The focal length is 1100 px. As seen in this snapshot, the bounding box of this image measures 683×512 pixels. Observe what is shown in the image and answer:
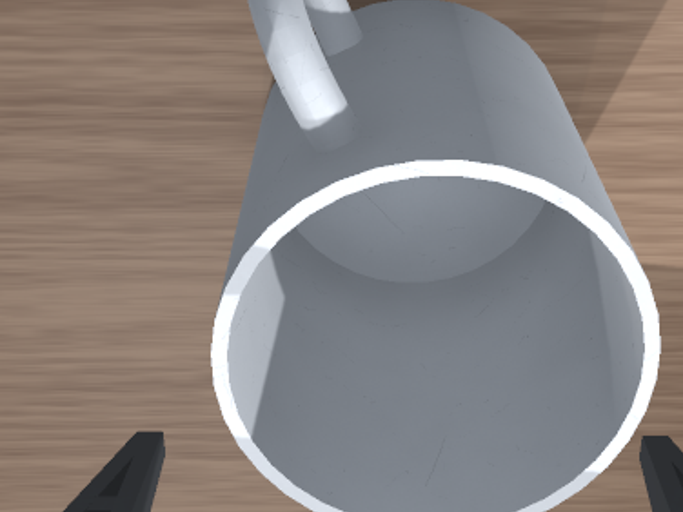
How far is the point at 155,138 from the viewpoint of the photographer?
304 millimetres

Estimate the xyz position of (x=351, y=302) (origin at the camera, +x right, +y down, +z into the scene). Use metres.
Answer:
(0.003, 0.013, 0.302)

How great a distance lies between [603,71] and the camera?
293 millimetres

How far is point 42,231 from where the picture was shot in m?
0.318

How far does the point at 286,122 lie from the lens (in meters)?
0.242

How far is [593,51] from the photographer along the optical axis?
0.290 metres

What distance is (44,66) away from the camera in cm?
29.6

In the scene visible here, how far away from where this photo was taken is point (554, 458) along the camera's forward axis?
0.752ft

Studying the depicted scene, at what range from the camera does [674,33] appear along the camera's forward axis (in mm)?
288

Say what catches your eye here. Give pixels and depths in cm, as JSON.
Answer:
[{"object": "mug", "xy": [422, 285], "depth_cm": 31.7}]
